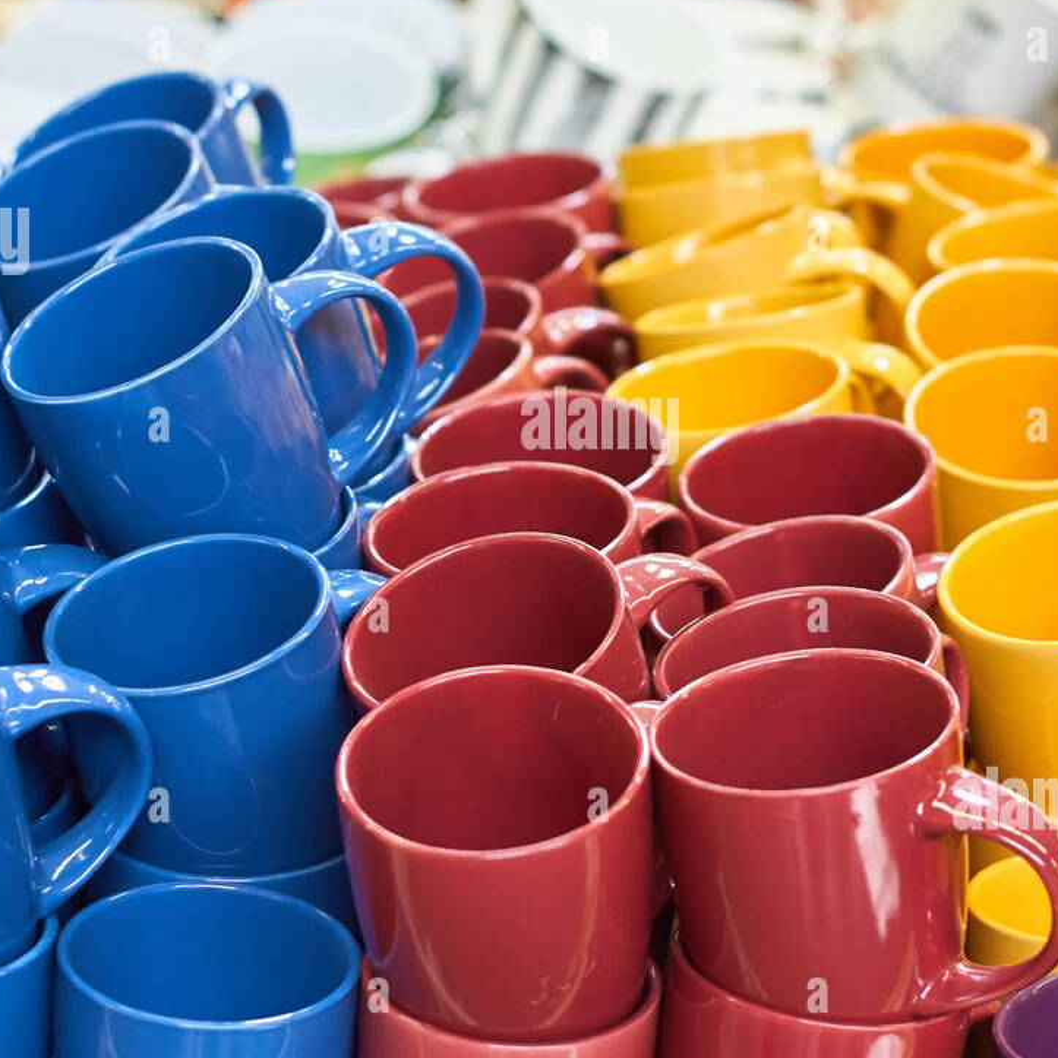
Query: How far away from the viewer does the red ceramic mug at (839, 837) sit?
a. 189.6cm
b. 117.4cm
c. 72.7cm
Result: c
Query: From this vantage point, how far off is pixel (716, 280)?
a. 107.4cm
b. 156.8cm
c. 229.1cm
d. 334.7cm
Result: a
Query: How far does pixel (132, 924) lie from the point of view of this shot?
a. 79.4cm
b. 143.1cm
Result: a
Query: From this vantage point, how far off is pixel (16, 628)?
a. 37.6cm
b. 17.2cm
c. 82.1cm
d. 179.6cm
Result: c
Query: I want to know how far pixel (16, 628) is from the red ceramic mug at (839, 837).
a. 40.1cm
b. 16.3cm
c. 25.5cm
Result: c
